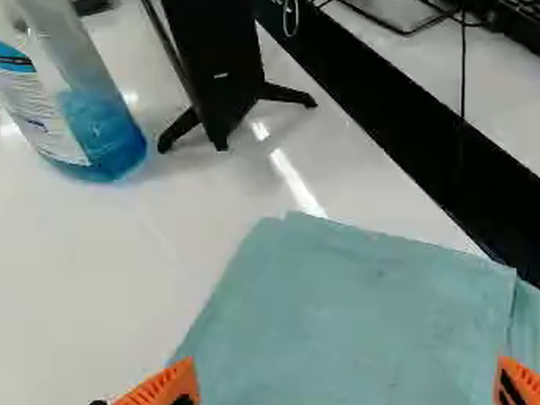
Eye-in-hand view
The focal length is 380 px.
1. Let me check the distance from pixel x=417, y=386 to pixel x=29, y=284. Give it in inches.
Around 10.6 inches.
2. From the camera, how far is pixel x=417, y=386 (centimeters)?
Around 17.2 centimeters.
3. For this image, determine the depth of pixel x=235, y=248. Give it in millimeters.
Estimated at 285 millimeters.
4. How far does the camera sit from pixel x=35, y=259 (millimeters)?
305 millimeters, roughly.
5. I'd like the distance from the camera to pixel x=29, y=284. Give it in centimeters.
The camera is 28.9 centimeters from pixel x=29, y=284.
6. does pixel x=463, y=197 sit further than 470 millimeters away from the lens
no
